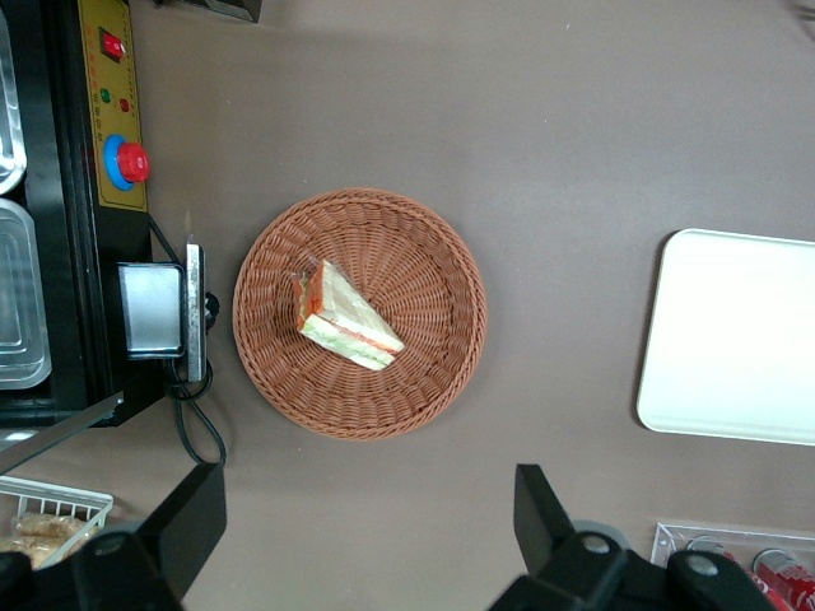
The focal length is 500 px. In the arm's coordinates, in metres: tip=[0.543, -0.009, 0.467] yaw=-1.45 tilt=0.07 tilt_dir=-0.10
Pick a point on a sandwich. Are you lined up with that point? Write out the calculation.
Sandwich: at (335, 317)
Going straight down, the gripper lands at: (393, 319)
Gap right in the image ≈ -0.058 m
Gap up in the image ≈ 0.014 m
Image right, in the arm's axes = (cos(yaw), sin(yaw)) = (cos(-1.45), sin(-1.45)) = (0.121, -0.993)
Image up, in the arm's axes = (-sin(yaw), cos(yaw)) = (0.993, 0.121)
Move = gap right × image right + gap up × image up = -0.058 × (0.121, -0.993) + 0.014 × (0.993, 0.121) = (0.007, 0.059) m
Target = tip + move = (0.543, -0.009) + (0.007, 0.059) = (0.550, 0.050) m
Length of the move = √(0.007² + 0.059²) = 0.059 m
Lined up (within 0.02 m)? 0.059 ≥ 0.02, so no
